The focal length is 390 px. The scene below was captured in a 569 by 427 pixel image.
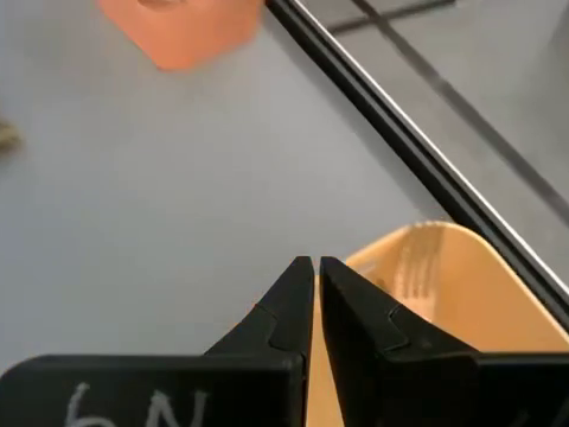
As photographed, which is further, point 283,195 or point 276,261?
point 283,195

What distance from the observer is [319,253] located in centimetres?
28.0

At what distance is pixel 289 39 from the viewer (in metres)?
0.390

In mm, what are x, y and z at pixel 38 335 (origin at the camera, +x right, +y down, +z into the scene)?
(-150, 74, 234)

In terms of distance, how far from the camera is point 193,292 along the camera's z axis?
0.256 m

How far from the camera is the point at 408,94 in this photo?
159.2cm

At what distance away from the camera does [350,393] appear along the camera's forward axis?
0.080 metres

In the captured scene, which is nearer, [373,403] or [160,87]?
[373,403]

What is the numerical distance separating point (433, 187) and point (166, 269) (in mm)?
217

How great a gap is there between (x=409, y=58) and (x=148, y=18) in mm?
1640

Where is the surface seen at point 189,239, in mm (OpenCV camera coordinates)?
(-68, 18, 274)

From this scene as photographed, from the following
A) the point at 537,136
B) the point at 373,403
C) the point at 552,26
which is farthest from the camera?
the point at 552,26

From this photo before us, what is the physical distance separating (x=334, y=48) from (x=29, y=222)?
299 mm

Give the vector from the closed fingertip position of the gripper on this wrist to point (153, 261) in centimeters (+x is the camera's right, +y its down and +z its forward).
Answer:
(-10.1, 1.5, 15.4)

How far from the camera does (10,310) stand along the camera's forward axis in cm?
23.9

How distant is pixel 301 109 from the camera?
1.132 feet

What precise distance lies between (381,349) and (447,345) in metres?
0.010

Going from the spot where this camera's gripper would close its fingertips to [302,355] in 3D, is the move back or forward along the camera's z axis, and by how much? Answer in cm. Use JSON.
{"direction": "back", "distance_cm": 5.1}

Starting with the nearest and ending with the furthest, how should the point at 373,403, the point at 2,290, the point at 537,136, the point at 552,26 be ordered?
the point at 373,403
the point at 2,290
the point at 537,136
the point at 552,26

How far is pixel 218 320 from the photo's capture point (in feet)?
0.817

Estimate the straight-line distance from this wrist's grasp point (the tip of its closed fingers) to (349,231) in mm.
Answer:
185

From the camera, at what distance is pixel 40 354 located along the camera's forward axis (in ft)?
0.750

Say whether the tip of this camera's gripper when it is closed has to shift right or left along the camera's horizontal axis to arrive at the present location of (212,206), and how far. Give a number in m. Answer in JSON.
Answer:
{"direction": "left", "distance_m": 0.065}

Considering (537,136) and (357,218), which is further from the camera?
(537,136)

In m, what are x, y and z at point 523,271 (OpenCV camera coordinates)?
(0.173, 0.042, 0.275)

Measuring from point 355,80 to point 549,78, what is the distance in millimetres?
1875

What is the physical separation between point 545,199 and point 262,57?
1439 millimetres
